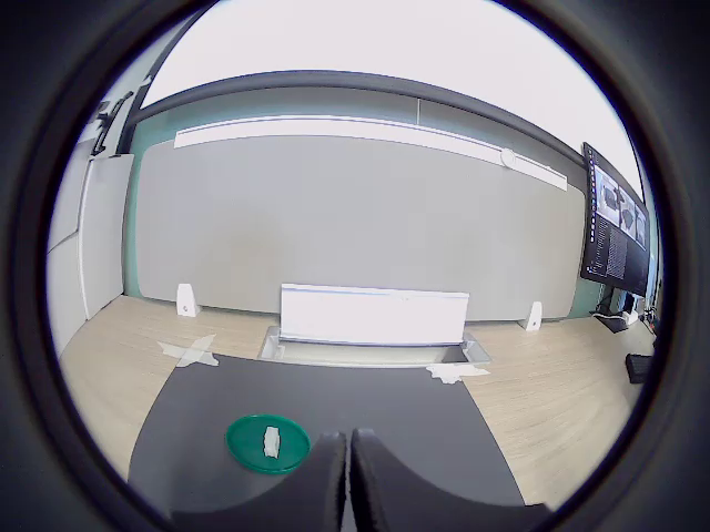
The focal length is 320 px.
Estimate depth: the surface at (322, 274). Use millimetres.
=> It's about 504 mm away.
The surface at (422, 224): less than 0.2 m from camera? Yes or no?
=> no
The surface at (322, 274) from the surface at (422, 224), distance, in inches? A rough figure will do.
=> About 7 in, straight-line.
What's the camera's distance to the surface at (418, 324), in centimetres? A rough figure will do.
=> Roughly 52 cm from the viewpoint.
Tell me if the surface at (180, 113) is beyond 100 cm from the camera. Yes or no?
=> no
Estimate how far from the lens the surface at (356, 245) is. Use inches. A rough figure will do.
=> It's roughly 20 in from the lens.
